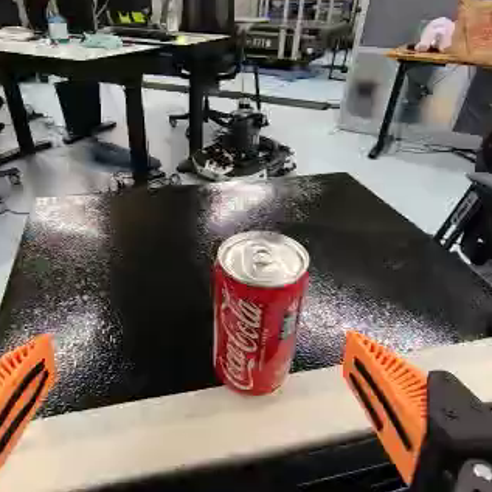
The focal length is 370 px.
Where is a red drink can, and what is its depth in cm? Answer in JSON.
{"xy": [259, 317], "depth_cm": 21.3}
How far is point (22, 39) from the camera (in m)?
2.01
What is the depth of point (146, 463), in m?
0.22
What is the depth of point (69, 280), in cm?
35.8
